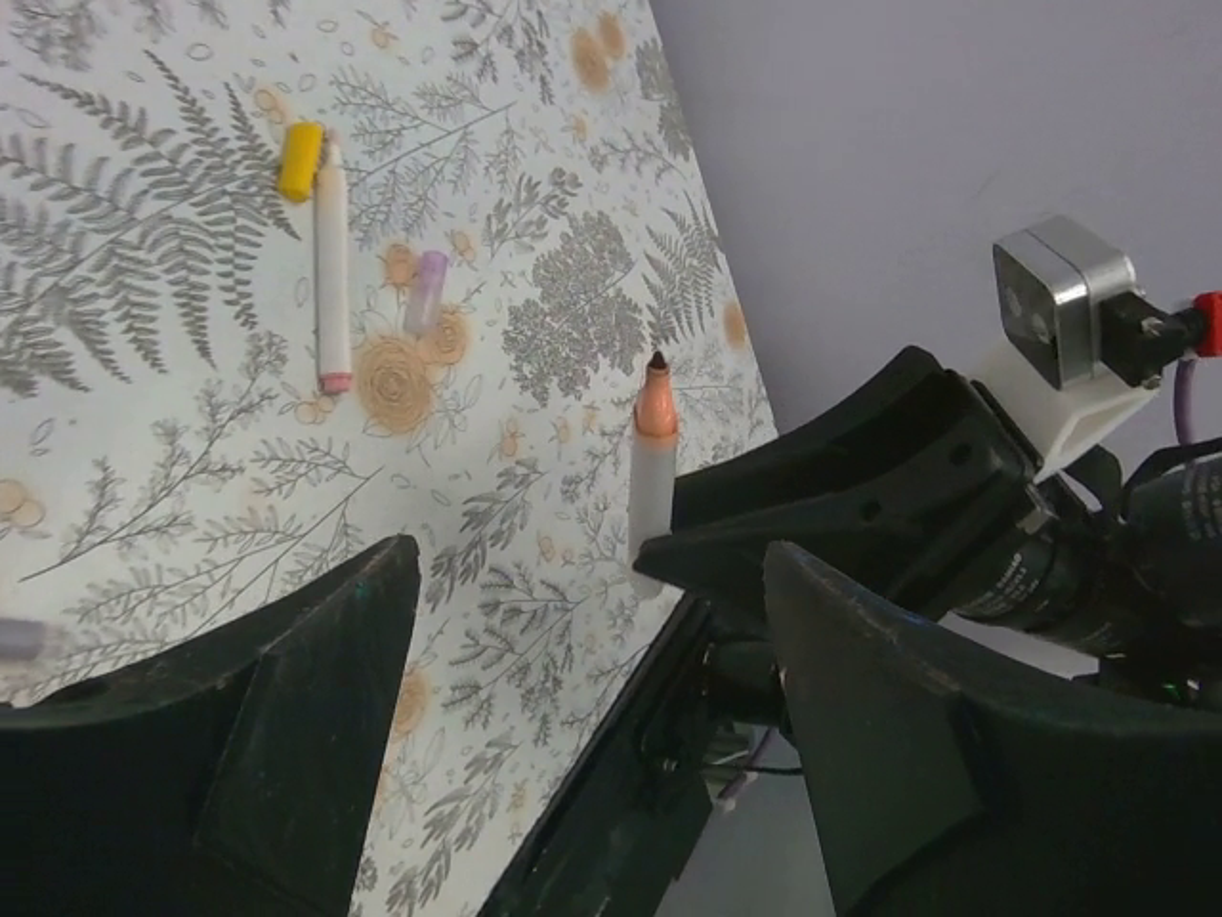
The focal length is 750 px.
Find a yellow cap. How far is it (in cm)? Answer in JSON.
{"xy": [302, 144], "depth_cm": 30.0}
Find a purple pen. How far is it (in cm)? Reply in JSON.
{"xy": [422, 316], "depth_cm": 34.3}
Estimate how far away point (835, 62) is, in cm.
55.5
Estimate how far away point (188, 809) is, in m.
0.07
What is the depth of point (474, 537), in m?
0.37
